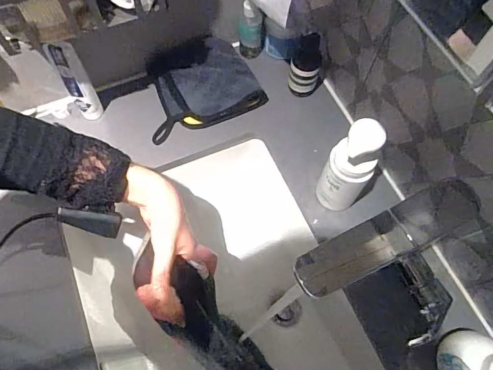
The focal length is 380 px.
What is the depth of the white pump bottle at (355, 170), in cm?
48.2
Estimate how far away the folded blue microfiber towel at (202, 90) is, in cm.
62.1
